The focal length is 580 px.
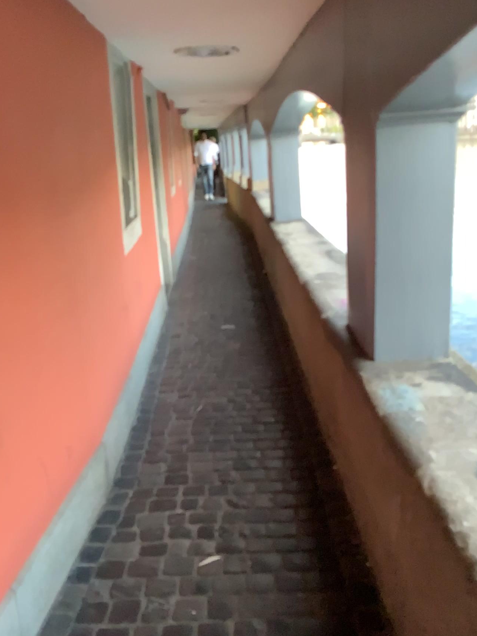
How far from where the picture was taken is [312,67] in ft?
9.62

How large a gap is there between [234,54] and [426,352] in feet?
7.94

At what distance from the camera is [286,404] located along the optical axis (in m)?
3.20

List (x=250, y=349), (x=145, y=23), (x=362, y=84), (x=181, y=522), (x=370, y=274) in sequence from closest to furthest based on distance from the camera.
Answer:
(x=362, y=84), (x=370, y=274), (x=181, y=522), (x=145, y=23), (x=250, y=349)

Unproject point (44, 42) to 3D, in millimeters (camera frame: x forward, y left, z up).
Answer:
(1934, 650, 924)

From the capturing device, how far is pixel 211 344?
427cm

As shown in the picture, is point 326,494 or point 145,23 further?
point 145,23

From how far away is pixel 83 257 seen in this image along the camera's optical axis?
7.62 ft

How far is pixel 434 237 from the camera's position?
197cm

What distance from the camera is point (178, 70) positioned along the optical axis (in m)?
4.20

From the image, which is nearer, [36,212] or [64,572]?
[36,212]

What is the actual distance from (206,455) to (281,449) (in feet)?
1.16

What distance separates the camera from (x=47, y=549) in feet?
6.04

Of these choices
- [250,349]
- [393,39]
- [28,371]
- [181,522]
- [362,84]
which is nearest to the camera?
[393,39]

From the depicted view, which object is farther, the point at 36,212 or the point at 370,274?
the point at 370,274

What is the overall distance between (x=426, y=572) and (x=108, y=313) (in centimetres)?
184

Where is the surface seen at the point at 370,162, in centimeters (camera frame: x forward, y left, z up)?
(198, -45, 53)

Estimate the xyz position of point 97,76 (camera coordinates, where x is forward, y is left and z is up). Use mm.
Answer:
(2659, 649, 1114)

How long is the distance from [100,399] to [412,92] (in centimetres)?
172

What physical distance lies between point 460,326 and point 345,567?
93cm

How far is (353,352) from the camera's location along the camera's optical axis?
217 centimetres

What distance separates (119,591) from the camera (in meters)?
1.91

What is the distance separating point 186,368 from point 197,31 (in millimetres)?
1999
